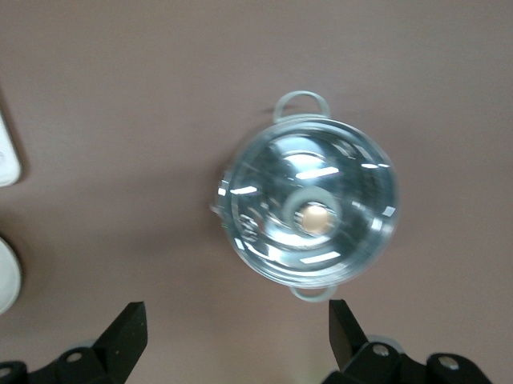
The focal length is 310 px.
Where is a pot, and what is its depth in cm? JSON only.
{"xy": [309, 217], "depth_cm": 38.7}
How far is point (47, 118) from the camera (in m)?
0.532
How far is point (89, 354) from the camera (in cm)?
10.5
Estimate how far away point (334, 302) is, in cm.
14.0
